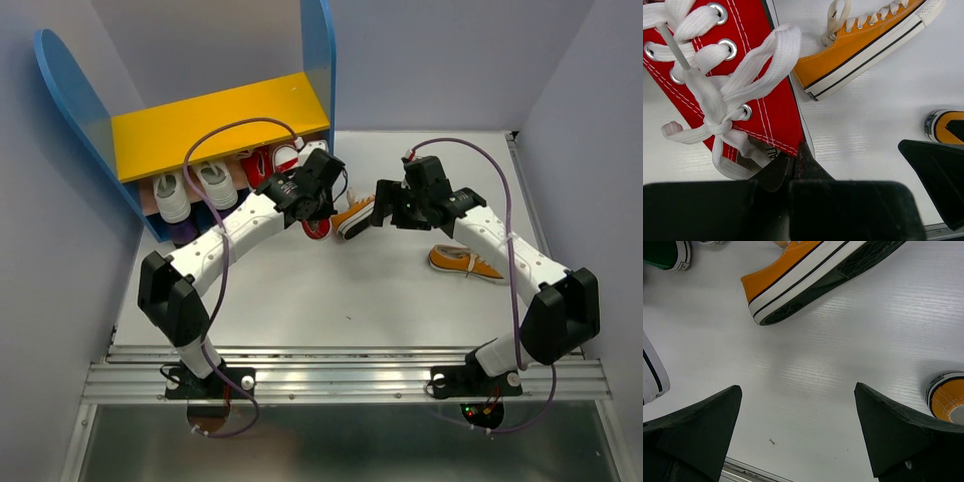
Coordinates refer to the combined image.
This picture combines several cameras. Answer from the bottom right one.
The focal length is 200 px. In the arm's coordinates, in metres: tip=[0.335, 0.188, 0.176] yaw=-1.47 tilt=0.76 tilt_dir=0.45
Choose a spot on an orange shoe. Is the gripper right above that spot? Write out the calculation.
Orange shoe: at (808, 271)
Spot straight below the gripper: (833, 360)
Error right in the image ≈ -0.011 m
Error up in the image ≈ 0.101 m
Image right, in the arm's axes = (cos(yaw), sin(yaw)) = (cos(-1.47), sin(-1.47)) = (0.101, -0.995)
Image up, in the arm's axes = (-sin(yaw), cos(yaw)) = (0.995, 0.101)
Move = error right × image right + error up × image up = -0.011 × (0.101, -0.995) + 0.101 × (0.995, 0.101) = (0.099, 0.021) m
New position = tip + move = (0.335, 0.188) + (0.099, 0.021) = (0.434, 0.209) m
Length of the move = √(0.099² + 0.021²) = 0.101 m
Lined up (within 0.02 m)? 0.101 ≥ 0.02, so no
